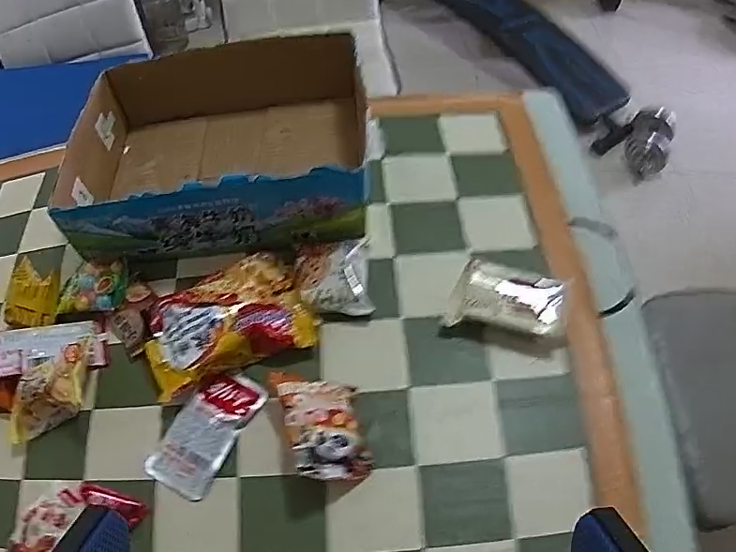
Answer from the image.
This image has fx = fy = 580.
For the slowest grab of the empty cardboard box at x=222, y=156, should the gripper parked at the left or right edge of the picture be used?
right
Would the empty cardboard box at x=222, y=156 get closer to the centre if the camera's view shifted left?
yes
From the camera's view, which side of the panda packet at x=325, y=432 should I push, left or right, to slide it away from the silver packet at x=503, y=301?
right
